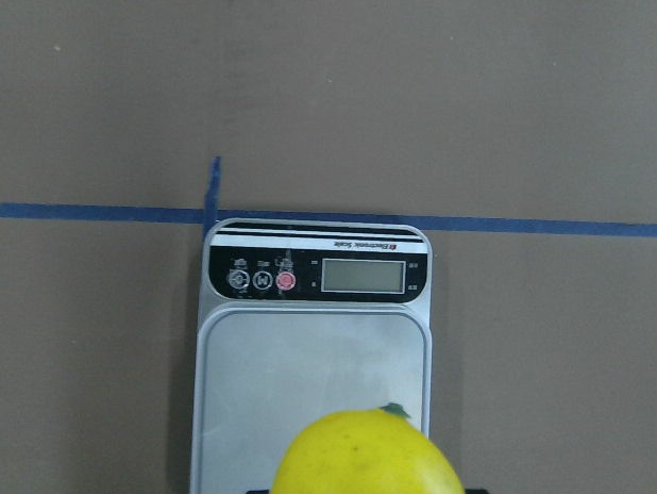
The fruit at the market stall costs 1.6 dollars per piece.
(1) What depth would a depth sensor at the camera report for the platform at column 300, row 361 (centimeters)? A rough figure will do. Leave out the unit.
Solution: 31
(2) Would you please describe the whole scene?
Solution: An electronic scale with a display and three round buttons sits on a plain brownish-grey surface marked with strips of tape. A rounded yellow object with a bit of green on top is at the bottom edge of the view, in front of the scale's weighing plate.
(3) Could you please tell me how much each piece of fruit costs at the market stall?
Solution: 1.6 dollars
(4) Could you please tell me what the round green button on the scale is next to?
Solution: No button is green; the coloured one is red.
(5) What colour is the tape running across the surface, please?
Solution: The tape is blue.
